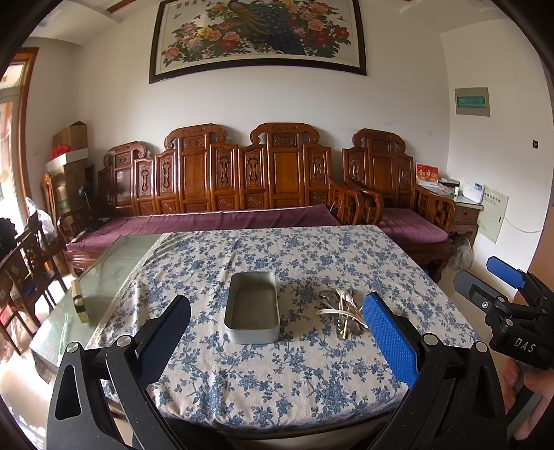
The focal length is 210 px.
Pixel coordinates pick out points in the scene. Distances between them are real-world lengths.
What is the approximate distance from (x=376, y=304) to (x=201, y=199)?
5.300 feet

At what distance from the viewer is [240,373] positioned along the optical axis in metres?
0.361

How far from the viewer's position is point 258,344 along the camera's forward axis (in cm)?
43.1

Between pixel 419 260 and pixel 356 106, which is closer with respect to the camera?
pixel 419 260

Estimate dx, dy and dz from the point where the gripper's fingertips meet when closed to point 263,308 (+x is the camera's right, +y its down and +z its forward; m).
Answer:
(-0.034, 0.157, 0.403)

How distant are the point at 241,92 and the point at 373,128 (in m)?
1.104

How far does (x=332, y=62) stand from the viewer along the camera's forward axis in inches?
48.65

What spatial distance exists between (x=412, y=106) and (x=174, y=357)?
229.1 cm

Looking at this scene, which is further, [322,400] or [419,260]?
[419,260]

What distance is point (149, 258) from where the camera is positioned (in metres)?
0.746

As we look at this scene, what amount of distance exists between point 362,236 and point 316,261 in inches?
11.93

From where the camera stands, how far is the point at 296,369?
372mm

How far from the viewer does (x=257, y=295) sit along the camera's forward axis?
22.90 inches

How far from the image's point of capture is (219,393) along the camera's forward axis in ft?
1.025

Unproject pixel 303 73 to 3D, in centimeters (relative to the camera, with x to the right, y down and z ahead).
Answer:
(21.0, -126.5, 129.7)

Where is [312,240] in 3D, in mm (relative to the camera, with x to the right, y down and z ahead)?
(147, 21, 877)

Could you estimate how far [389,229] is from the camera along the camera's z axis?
114.7 centimetres

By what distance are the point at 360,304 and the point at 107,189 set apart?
2.118m

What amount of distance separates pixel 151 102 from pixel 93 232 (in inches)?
45.53

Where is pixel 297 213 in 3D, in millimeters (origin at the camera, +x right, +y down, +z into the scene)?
(143, -151, 1463)

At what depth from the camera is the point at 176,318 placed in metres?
0.093

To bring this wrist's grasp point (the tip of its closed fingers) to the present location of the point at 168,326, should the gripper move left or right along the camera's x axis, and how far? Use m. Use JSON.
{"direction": "left", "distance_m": 0.051}

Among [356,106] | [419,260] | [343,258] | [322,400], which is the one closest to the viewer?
[322,400]

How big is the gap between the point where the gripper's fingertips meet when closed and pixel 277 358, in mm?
350

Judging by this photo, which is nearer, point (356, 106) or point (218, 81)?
point (218, 81)

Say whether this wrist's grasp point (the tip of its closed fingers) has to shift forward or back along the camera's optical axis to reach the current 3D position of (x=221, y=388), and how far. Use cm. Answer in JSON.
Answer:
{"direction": "forward", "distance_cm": 19.3}

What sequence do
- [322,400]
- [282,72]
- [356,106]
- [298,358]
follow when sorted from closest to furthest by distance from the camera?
[322,400]
[298,358]
[282,72]
[356,106]
